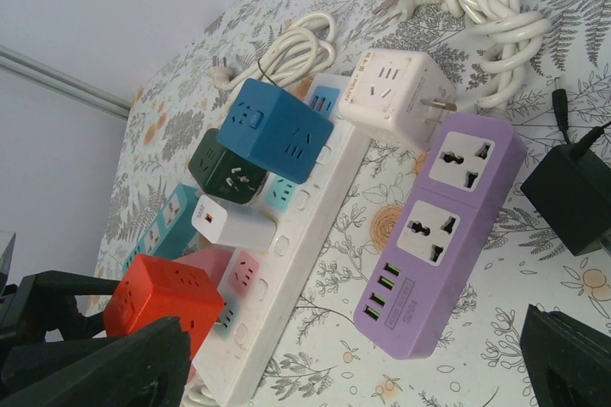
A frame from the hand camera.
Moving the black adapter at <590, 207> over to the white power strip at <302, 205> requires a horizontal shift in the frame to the left.
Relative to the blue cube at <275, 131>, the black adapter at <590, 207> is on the right in the image.
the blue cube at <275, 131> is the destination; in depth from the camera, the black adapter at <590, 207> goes farther
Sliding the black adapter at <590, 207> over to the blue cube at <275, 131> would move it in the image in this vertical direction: up.
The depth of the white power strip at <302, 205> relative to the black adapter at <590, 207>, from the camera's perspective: farther.
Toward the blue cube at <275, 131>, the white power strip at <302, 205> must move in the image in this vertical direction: up.
